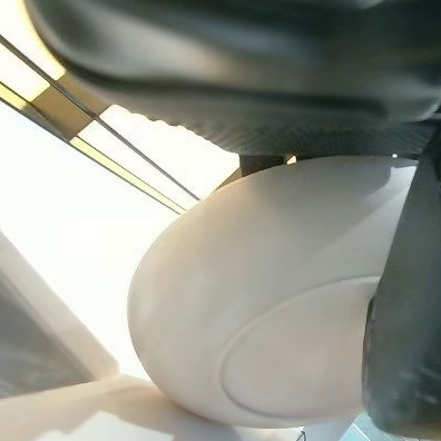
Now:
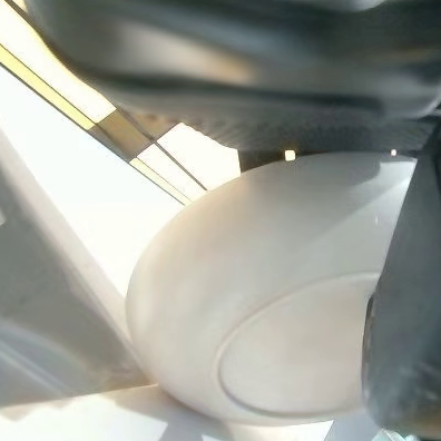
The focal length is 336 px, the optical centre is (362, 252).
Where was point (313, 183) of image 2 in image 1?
moved
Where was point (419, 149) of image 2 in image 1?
on the gripper
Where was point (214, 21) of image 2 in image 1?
on the gripper
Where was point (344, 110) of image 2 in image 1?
on the gripper
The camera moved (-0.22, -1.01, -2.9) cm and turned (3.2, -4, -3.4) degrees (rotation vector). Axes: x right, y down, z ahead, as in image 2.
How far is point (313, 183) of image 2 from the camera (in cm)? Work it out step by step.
Match in image 1: it moved, so can't triangulate
Depth by eye ≈ 10.8 cm
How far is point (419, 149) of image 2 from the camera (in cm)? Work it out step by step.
Match in image 1: it moves with the camera, so can't triangulate
Depth by eye ≈ 8.8 cm
